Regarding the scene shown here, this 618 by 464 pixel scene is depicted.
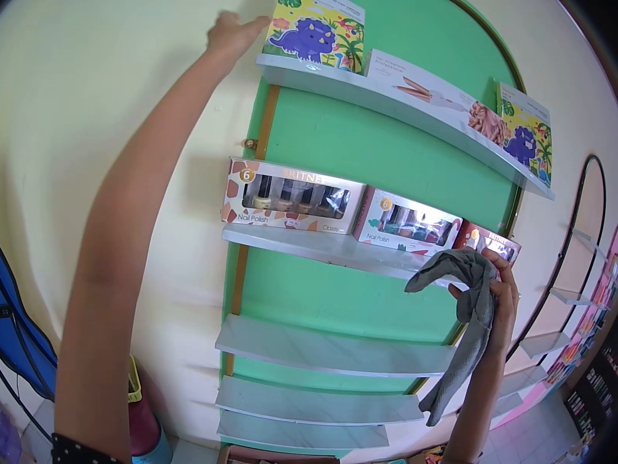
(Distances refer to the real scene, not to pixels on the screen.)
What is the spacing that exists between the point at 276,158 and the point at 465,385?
45.7cm

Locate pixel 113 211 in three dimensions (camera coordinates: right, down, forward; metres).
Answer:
(-0.140, -0.017, 0.129)

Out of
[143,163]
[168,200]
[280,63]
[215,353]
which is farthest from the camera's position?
[215,353]

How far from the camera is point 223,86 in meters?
0.348

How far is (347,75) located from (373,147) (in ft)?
0.555

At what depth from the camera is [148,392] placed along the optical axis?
586 millimetres

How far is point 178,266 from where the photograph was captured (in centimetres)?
45.1

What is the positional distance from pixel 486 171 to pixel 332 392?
690 millimetres

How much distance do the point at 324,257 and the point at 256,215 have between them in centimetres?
11.2

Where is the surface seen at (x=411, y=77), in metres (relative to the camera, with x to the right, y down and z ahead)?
(0.161, -0.234, 0.281)

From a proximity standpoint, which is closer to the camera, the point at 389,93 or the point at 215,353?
the point at 389,93

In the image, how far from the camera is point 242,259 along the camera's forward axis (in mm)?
437

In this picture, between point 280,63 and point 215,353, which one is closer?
point 280,63

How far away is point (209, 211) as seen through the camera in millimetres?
422

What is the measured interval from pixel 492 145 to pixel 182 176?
53.9 centimetres

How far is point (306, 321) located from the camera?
495mm

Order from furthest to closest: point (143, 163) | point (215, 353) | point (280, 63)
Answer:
point (215, 353) > point (280, 63) > point (143, 163)

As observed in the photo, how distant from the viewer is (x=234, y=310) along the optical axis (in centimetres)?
47.0

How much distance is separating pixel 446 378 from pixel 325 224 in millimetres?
281

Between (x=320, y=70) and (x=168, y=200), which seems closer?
(x=320, y=70)

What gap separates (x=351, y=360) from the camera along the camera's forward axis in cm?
41.7

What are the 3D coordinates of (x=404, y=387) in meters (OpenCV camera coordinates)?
(0.324, 0.497, 0.609)

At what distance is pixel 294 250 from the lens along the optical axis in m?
0.317
